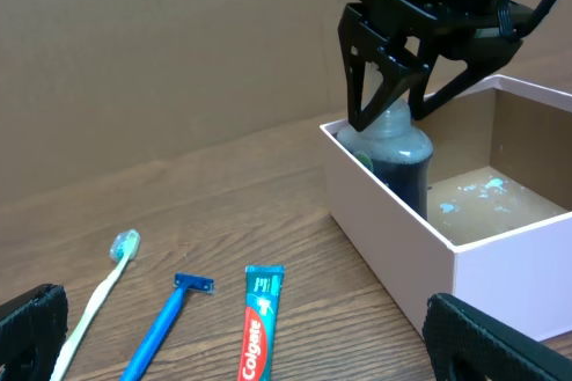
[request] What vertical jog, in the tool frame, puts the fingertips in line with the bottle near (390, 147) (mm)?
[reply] 34 mm down
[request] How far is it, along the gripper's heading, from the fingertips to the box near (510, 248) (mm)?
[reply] 84 mm
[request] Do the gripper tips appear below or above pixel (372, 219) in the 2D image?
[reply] below
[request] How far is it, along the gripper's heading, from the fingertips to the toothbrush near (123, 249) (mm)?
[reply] 260 mm
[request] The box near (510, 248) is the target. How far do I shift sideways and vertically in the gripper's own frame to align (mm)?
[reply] 137 mm right, 46 mm down
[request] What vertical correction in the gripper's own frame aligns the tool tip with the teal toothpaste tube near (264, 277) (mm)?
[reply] 155 mm down
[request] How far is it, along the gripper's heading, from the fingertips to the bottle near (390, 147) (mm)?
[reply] 191 mm
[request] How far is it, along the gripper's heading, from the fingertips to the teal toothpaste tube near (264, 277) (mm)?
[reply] 187 mm
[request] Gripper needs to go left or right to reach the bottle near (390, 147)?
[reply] right
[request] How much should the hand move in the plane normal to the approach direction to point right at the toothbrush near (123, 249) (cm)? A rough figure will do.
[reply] 13 cm left, 18 cm down
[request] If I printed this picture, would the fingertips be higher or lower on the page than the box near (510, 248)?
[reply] lower
